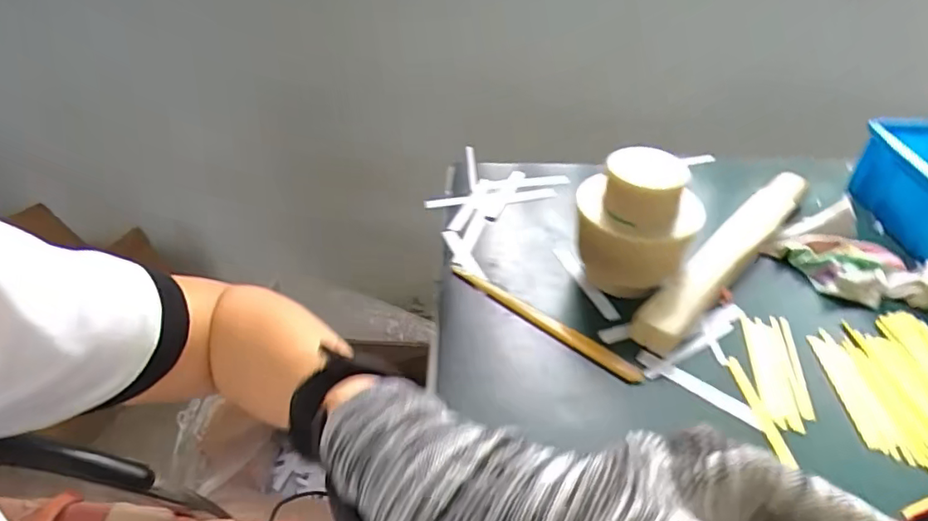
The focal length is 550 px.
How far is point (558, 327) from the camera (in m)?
0.515
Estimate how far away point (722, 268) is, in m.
0.559
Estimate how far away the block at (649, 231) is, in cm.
53.3
